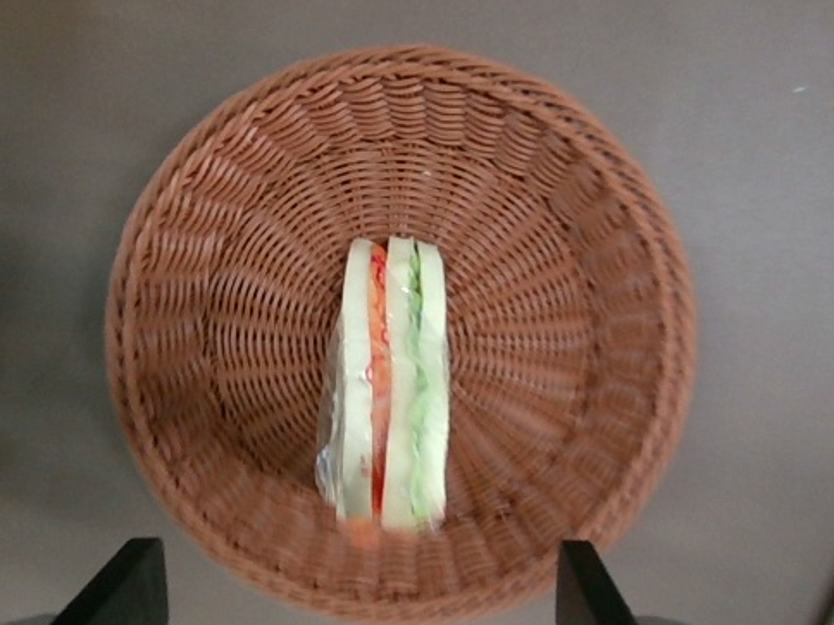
<question>Vector, fingertips to the sandwich, camera axes x right, y down, z forward, mm.</question>
<answer>(1, -31, 139)</answer>
